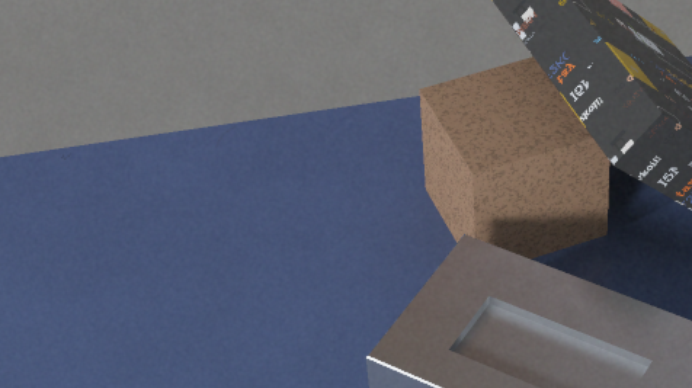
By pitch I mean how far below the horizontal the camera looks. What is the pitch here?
43°
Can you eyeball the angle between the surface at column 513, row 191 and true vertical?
0°
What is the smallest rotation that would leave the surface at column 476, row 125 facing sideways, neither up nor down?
90°
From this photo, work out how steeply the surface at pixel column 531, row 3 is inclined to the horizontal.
44°
